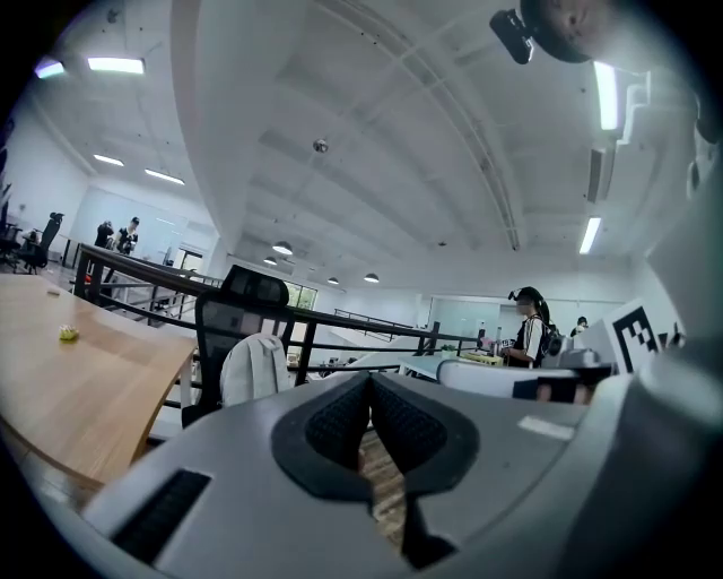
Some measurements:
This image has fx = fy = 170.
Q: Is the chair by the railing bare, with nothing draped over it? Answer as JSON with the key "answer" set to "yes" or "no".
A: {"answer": "no"}
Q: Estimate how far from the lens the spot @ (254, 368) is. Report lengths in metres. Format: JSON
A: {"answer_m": 0.51}
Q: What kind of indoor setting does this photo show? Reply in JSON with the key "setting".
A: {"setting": "office or workshop"}
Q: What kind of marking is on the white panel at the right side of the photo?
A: A black and white square marker pattern
